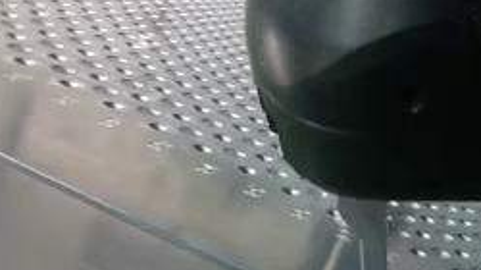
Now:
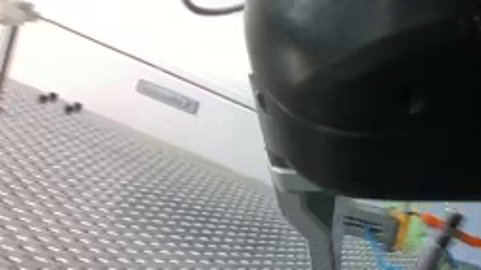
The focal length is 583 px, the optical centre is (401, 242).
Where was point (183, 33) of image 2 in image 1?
out of view
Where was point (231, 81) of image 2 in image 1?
out of view
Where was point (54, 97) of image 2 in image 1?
out of view
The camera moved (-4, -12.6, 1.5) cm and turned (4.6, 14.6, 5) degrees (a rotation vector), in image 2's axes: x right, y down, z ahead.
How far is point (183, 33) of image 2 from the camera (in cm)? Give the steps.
Match in image 1: out of view, so can't triangulate
Depth by eye ≈ 115.5 cm
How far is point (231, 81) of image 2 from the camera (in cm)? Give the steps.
Match in image 1: out of view, so can't triangulate
Depth by eye ≈ 119.4 cm
